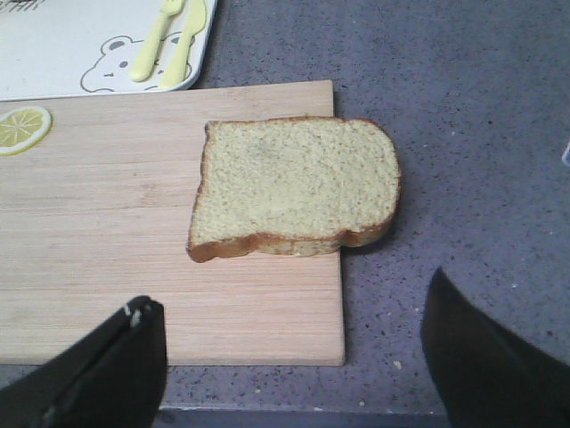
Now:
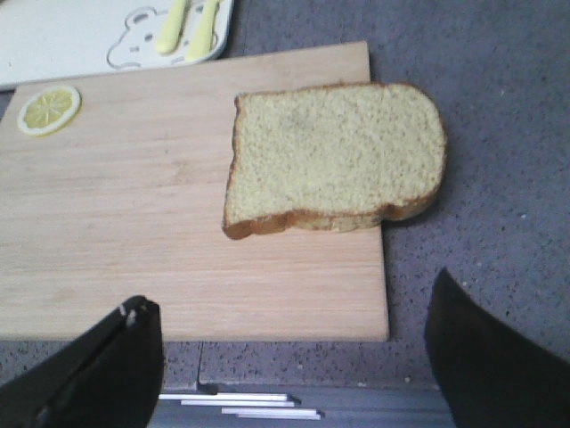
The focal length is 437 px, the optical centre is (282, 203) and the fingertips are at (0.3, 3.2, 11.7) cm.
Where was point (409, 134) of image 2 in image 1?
[367, 166]
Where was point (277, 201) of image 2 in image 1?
[241, 225]
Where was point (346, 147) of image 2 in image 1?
[309, 176]
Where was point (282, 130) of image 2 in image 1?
[249, 157]
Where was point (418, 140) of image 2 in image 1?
[375, 172]
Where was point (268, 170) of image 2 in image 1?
[234, 195]
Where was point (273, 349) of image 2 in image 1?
[232, 374]
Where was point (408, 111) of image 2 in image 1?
[366, 145]
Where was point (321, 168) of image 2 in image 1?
[284, 195]
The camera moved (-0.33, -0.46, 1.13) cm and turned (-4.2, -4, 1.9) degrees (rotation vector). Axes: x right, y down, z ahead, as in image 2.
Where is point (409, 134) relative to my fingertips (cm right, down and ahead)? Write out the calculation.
Same point in image 1: (367, 166)
Lens distortion: small, but the shift is too small to rely on once the turn is undone
Depth by eye ≈ 28.0 cm
Right of the camera = (x − centre x) × depth ÷ focal length = (409 − 282) × 28.0 ÷ 437 = 8.1 cm
Down from the camera = (y − centre y) × depth ÷ focal length = (134 − 203) × 28.0 ÷ 437 = -4.4 cm
From the fingertips = (right, down, depth) − fingertips = (8.1, -4.4, 28.0) − (0.3, 3.2, 11.7) = (7.8, -7.6, 16.3) cm
Between the fingers? no
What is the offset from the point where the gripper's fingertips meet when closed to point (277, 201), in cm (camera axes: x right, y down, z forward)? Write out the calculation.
Same point in image 1: (241, 225)
Lens distortion: small
Without the rotation = (241, 225) rotated by (4.2, 4, -1.9) degrees = (272, 194)
Shift in y = 194 − 201 = -7 px, too small to triangulate
Depth by eye ≈ 27.6 cm
Right of the camera = (x − centre x) × depth ÷ focal length = (277 − 282) × 27.6 ÷ 437 = -0.3 cm
Down from the camera = (y − centre y) × depth ÷ focal length = (201 − 203) × 27.6 ÷ 437 = -0.1 cm
From the fingertips = (right, down, depth) − fingertips = (-0.3, -0.1, 27.6) − (0.3, 3.2, 11.7) = (-0.6, -3.3, 15.9) cm
Between the fingers? no
